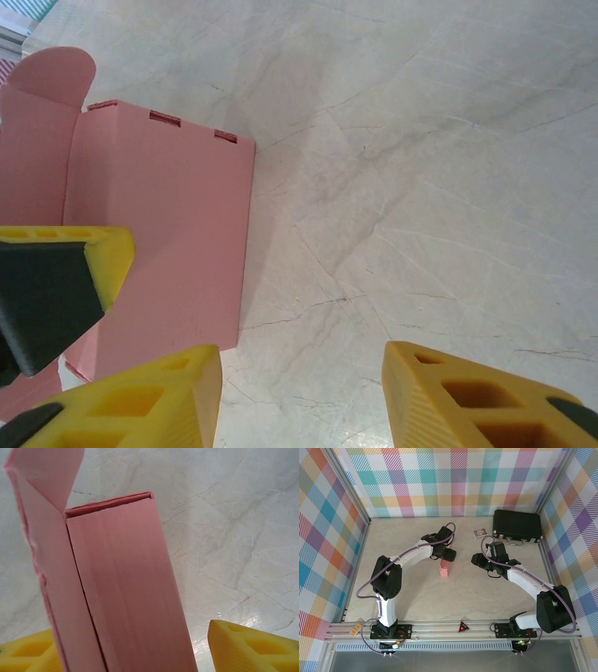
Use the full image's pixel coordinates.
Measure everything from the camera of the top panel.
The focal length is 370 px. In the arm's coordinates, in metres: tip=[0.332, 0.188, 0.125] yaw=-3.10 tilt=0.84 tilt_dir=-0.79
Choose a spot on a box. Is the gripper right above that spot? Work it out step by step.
Box: pixel (159, 243)
Going straight down, the gripper lands at: (438, 316)
Gap right in the picture: about -0.132 m
Gap up in the picture: about 0.041 m
Picture right, in the arm's axes = (cos(yaw), sin(yaw)) = (cos(-3.10), sin(-3.10)) = (-0.999, -0.042)
Picture up, in the arm's axes = (-sin(yaw), cos(yaw)) = (0.042, -0.999)
Move = gap right * picture right + gap up * picture up = -0.132 * (-0.999, -0.042) + 0.041 * (0.042, -0.999) = (0.134, -0.035) m
New position = tip + move = (0.332, 0.188) + (0.134, -0.035) = (0.466, 0.153) m
Length of the move = sqrt(0.134^2 + (-0.035)^2) = 0.138 m
Lined up (within 0.02 m)? 0.138 >= 0.02, so no
